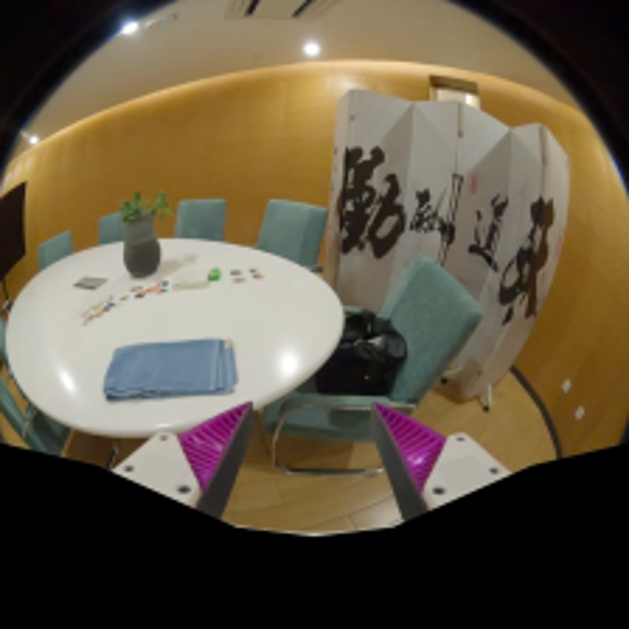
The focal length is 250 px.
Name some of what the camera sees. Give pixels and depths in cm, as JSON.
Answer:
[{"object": "blue towel", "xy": [172, 369], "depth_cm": 50.6}, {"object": "plant", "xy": [144, 248], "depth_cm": 87.1}, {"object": "round white table", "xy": [113, 310], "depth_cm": 69.6}]

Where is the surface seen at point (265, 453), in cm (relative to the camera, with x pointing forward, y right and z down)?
(109.8, -25.4, 71.8)

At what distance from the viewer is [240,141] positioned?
7.698 feet

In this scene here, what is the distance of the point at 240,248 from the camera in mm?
1294

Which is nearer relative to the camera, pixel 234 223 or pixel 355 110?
pixel 355 110

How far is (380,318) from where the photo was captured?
3.360 feet

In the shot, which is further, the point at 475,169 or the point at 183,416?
the point at 475,169

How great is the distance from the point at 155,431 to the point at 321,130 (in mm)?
2991

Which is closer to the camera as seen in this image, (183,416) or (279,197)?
(183,416)

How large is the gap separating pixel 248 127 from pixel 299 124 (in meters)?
0.625

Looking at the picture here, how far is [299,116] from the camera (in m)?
2.132

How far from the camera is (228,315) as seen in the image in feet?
2.442

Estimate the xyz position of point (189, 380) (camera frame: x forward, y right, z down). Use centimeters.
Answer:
(49.2, -28.4, 15.2)

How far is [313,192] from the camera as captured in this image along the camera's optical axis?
2.649 meters

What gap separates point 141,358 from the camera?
504 millimetres

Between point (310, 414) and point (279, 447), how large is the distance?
0.456 m

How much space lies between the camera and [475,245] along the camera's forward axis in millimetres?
1232

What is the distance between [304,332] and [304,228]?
38.27 inches
